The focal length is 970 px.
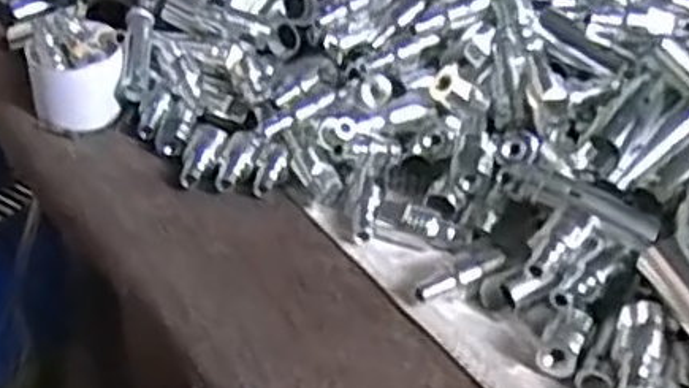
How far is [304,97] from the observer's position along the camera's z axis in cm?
61.5

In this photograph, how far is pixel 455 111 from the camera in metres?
0.60

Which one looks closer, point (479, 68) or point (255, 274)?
point (255, 274)

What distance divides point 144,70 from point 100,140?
0.06m

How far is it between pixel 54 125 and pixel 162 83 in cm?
7.7

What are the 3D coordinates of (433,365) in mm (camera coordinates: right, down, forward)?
(43, 84, 484)

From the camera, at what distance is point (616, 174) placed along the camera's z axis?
1.841 ft

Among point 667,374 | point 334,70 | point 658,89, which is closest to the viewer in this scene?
point 667,374

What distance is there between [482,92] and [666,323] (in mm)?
186

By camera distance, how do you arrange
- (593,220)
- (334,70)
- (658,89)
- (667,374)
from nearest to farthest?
1. (667,374)
2. (593,220)
3. (658,89)
4. (334,70)

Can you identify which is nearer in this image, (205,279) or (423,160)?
(205,279)

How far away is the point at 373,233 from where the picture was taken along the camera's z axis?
0.55 metres

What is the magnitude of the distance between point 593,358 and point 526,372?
0.03 metres

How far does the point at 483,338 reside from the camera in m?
0.50

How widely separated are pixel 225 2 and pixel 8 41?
165 mm

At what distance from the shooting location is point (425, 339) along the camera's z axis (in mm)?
497

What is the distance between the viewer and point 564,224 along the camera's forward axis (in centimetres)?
51.4

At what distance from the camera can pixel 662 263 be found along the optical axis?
1.579 feet

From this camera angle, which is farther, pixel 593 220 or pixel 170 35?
pixel 170 35

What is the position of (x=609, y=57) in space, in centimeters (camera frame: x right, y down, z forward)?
(15.1, -7.9, 60.1)

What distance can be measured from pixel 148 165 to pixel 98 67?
0.250 feet

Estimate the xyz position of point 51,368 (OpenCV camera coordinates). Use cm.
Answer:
(-27.0, 16.1, 86.1)

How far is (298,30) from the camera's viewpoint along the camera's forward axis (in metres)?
0.66
